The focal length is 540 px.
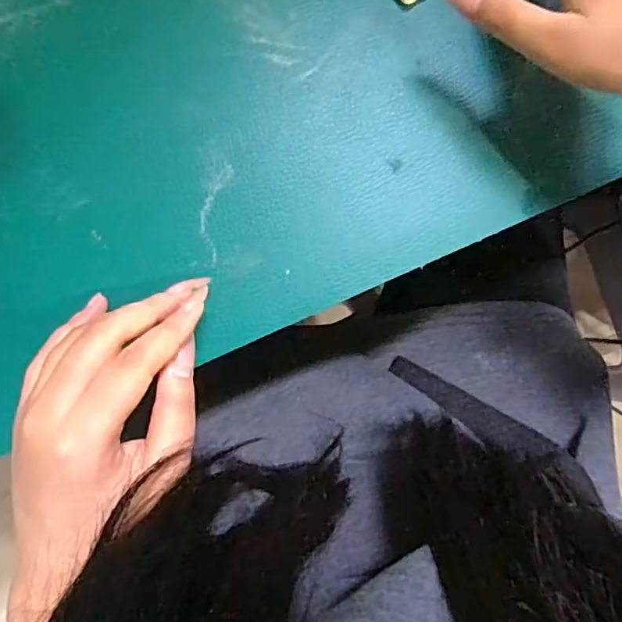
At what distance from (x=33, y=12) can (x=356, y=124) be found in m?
0.198

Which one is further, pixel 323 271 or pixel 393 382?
pixel 393 382

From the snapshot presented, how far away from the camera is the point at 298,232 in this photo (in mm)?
310

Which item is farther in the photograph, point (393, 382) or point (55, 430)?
point (393, 382)

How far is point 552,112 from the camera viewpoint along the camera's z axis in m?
0.318

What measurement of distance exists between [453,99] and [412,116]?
0.090 feet

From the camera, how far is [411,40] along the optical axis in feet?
1.016

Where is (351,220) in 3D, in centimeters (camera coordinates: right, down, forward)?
(2.4, -5.4, 31.2)

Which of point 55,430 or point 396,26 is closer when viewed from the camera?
point 55,430

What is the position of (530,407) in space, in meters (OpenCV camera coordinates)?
(0.166, 0.071, 0.421)

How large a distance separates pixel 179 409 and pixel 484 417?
0.838 feet

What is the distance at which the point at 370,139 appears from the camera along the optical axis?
31.3 cm

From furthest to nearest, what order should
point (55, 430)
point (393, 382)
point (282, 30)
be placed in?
point (393, 382) > point (282, 30) > point (55, 430)

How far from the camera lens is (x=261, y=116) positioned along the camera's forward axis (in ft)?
1.011

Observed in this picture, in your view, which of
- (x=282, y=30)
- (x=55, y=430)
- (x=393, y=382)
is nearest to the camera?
(x=55, y=430)

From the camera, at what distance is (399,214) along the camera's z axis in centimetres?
31.5

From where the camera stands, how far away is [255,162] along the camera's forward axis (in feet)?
1.012

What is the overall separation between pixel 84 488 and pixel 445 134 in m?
0.264

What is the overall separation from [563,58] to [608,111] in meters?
0.102

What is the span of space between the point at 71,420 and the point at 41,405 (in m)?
0.018

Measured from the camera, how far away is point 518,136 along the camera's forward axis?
1.051 feet

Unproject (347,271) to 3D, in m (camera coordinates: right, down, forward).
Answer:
(0.021, -0.024, 0.313)

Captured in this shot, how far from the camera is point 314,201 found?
12.23 inches
